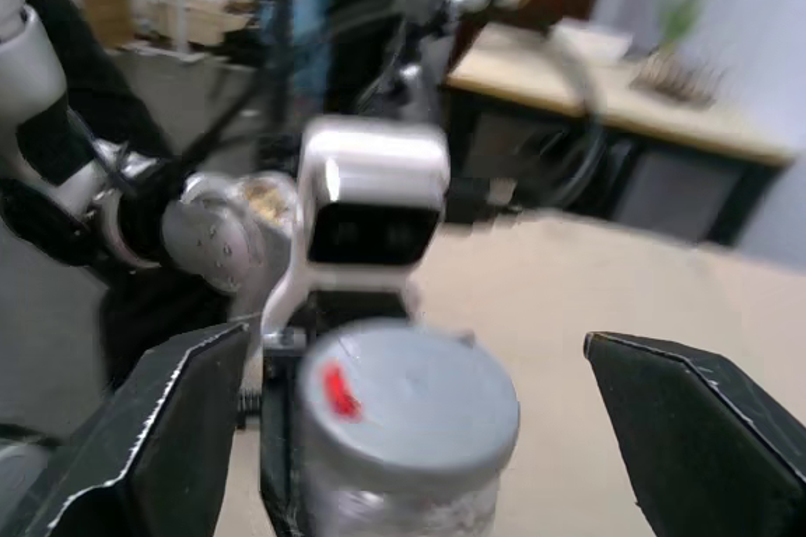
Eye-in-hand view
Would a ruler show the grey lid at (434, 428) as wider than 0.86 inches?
yes
